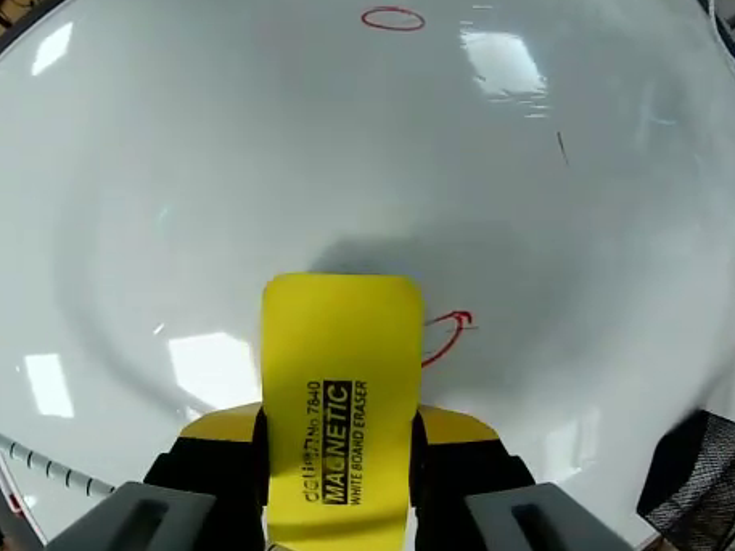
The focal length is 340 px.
Between the point at (174, 135) and the point at (386, 434), the one lying at greater depth is the point at (174, 135).
The estimated distance from the eraser @ (340, 408) to the point at (492, 397) is 8.3 cm.
The depth at the eraser @ (340, 408) is 9.1 cm.
